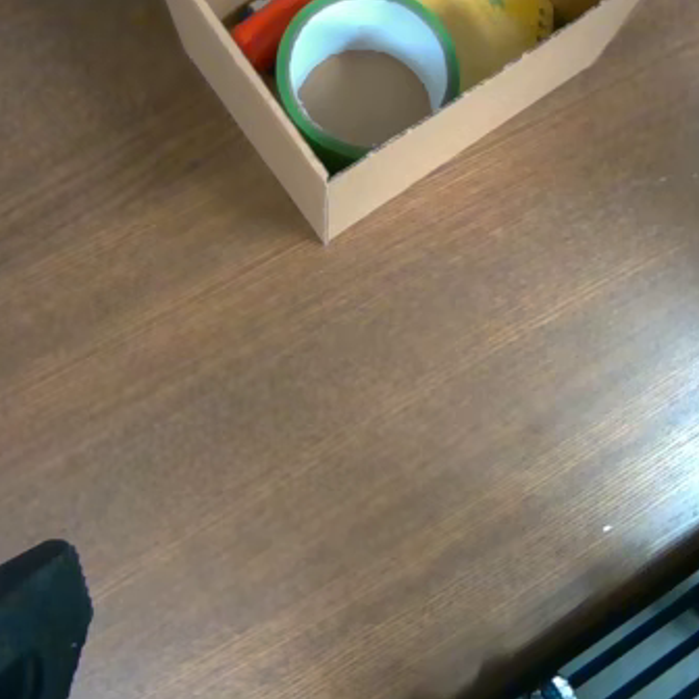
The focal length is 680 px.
**Question:** Advance the TCP 60 centimeters along its approach direction: would it remain short of the red marker? Return a boolean.
**Answer:** false

**Question:** Advance the TCP 70 centimeters along its approach direction: would it remain short of the green tape roll? Return a boolean.
**Answer:** false

**Question:** The red marker, left or right of the fingertips, and how much? I need it in cm. Roughly is fine.
**Answer:** left 7 centimeters

